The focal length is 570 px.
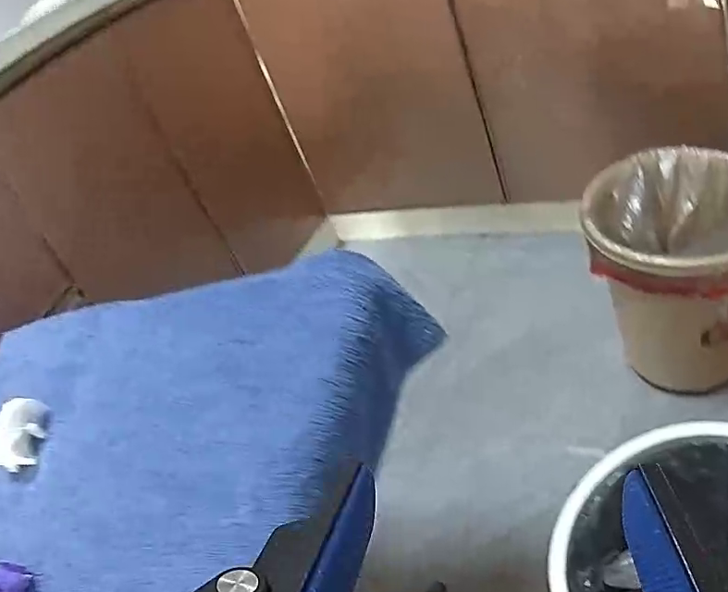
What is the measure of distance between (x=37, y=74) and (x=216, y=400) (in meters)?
0.677

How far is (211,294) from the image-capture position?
0.487m

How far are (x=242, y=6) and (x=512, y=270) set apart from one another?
780 millimetres

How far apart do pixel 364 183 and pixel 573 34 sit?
57.0cm

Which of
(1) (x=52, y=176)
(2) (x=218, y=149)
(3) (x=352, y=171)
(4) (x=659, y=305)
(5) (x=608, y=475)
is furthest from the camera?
(3) (x=352, y=171)

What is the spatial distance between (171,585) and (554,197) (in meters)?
0.980

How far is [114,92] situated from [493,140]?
2.277ft

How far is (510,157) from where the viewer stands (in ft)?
3.414

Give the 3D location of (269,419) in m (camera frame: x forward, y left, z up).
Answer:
(0.343, 0.060, -0.074)

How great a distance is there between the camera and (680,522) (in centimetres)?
7.9

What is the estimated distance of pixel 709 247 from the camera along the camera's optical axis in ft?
2.280

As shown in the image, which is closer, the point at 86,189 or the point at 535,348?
the point at 86,189

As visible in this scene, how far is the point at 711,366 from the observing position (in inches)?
26.11

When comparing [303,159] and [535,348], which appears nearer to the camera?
[535,348]

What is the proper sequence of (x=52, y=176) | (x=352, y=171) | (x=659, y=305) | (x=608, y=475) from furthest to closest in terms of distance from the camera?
(x=352, y=171) > (x=52, y=176) > (x=659, y=305) > (x=608, y=475)

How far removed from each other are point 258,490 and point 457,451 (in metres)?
0.574

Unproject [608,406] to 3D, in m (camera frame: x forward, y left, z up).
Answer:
(0.771, -0.355, -0.163)

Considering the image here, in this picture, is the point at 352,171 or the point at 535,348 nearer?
the point at 535,348

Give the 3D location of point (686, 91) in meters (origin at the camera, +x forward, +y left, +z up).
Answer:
(0.790, -0.513, 0.352)

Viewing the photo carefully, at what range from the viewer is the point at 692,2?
27.02 inches

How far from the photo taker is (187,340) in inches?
17.68

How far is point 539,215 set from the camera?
3.611 ft

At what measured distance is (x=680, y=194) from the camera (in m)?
0.720
